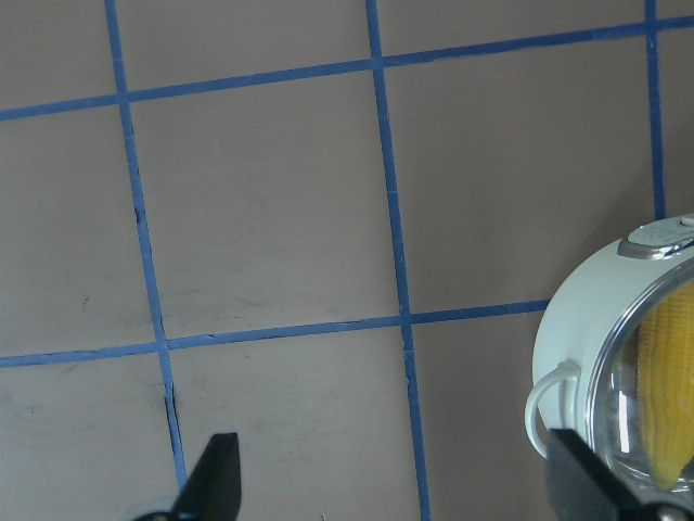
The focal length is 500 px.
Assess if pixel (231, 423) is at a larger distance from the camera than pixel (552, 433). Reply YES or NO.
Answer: YES
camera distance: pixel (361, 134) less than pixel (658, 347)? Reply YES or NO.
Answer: NO
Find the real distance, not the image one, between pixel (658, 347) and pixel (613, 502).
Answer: approximately 330mm
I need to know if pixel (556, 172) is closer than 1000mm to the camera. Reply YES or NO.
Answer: YES
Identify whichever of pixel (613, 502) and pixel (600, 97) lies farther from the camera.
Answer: pixel (600, 97)
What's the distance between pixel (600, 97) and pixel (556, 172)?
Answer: approximately 75mm
